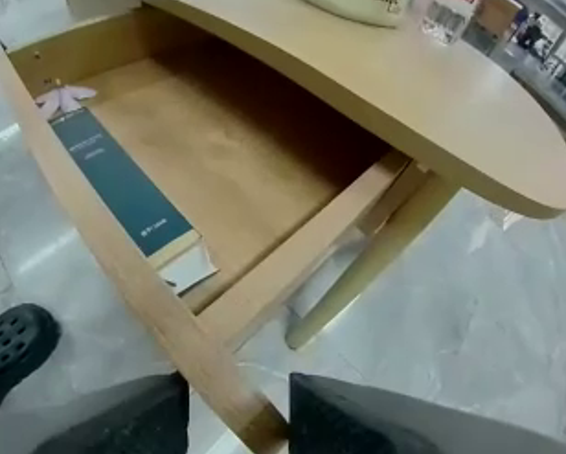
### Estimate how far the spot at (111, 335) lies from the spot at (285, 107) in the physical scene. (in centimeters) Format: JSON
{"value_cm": 46.5}

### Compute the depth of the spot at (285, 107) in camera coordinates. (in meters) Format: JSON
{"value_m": 0.310}

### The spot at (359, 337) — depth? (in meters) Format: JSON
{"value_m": 0.545}

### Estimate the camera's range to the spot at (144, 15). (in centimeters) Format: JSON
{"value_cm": 26.2}

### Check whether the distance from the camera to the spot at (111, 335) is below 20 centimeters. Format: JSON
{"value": false}

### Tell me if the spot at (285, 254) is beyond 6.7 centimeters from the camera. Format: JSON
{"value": true}

